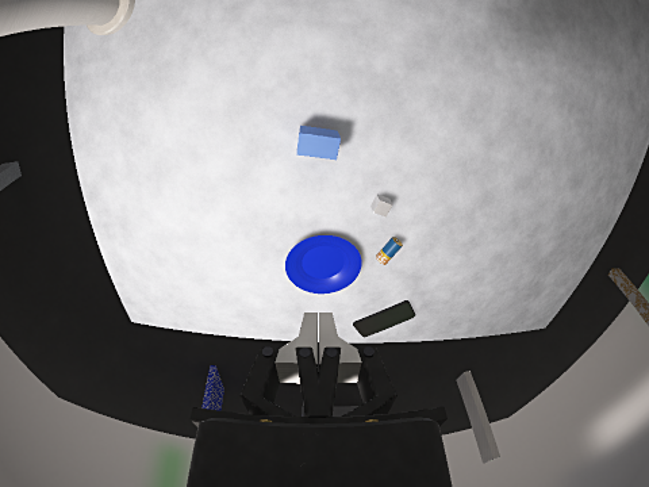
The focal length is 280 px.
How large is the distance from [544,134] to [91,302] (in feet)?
8.253

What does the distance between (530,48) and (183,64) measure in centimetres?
55.4

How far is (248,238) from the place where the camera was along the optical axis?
503mm

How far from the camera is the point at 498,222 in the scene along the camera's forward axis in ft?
1.683

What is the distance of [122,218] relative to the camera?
17.94 inches

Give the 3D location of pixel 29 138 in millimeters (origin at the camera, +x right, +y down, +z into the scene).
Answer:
(-1596, -566, 858)

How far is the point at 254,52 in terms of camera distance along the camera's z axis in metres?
0.322

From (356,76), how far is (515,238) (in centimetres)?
48.5

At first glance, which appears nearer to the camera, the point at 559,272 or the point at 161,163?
the point at 161,163

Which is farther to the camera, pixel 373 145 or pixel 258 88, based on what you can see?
pixel 373 145

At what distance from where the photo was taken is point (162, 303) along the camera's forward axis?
59.5cm

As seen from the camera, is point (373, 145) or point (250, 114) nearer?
point (250, 114)

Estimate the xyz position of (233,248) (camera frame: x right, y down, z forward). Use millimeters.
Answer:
(-170, 9, 513)

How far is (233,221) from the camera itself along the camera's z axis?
0.479m

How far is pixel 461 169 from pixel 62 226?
1958 millimetres

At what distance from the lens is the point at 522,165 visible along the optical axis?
43.8 centimetres

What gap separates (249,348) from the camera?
187.6 cm
